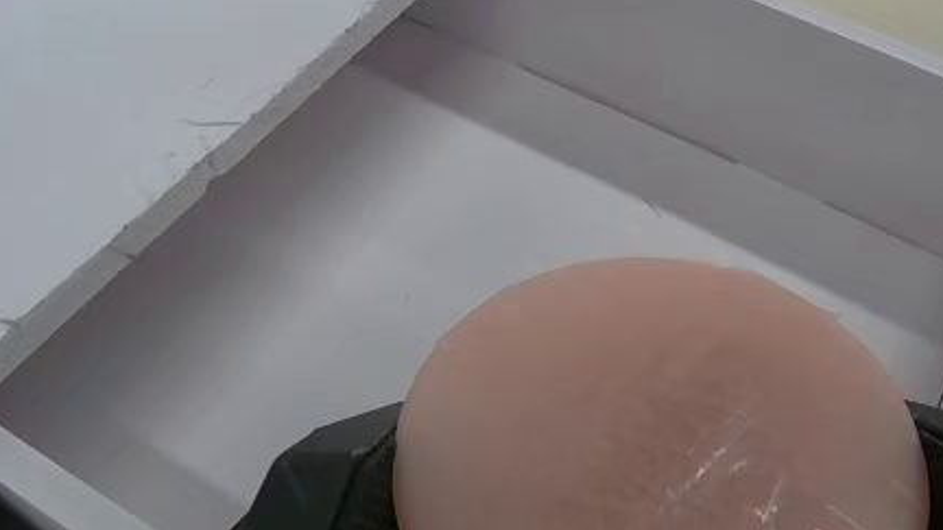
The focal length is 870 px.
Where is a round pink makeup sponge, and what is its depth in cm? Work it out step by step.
Location: (662, 472)
Opposite edges: (398, 508), (926, 508)
Span in pixels = 926 - 398 = 528 px
True span ≈ 5.2 cm
Distance = focal length * true span / span in pixels = 870 * 5.2 / 528 = 8.6 cm
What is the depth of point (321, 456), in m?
0.083
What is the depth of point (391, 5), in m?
0.148
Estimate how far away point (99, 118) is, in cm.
12.5
